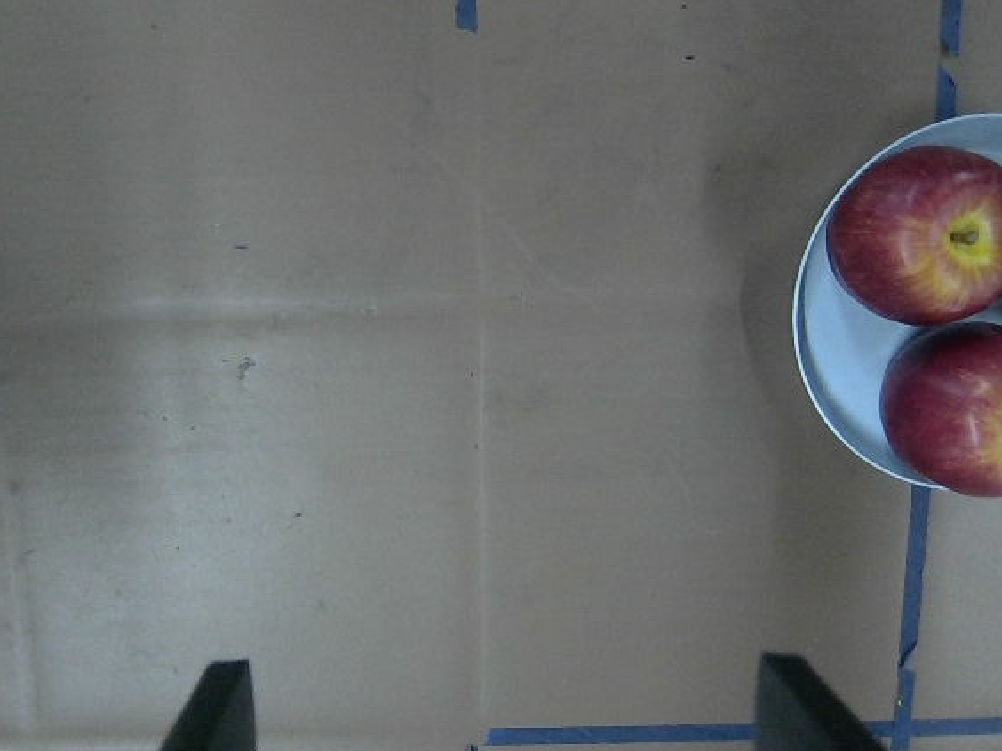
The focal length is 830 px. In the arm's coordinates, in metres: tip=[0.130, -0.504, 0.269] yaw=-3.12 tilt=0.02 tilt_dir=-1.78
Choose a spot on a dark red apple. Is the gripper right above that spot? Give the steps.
Dark red apple: at (915, 233)
Spot straight below the gripper: (464, 452)
Error right in the picture ≈ 0.187 m
Error up in the picture ≈ 0.100 m
Picture right, in the arm's axes = (cos(yaw), sin(yaw)) = (cos(-3.12), sin(-3.12)) = (-1.000, -0.022)
Picture up, in the arm's axes = (-sin(yaw), cos(yaw)) = (0.022, -1.000)
Move = error right × picture right + error up × picture up = 0.187 × (-1.000, -0.022) + 0.100 × (0.022, -1.000) = (-0.185, -0.104) m
New position = tip + move = (0.130, -0.504) + (-0.185, -0.104) = (-0.055, -0.608) m
Distance to move = √((-0.185)² + (-0.104)²) = 0.212 m
Lined up (within 0.02 m)? 0.212 ≥ 0.02, so no
